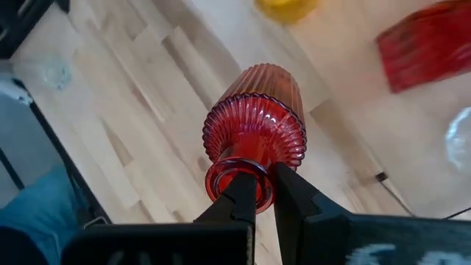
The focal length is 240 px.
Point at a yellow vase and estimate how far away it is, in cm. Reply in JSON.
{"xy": [287, 11], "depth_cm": 22.1}
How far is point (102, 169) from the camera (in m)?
0.491
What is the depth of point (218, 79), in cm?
40.2
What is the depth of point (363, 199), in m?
0.359
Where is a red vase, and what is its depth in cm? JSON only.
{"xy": [254, 131], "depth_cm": 12.4}
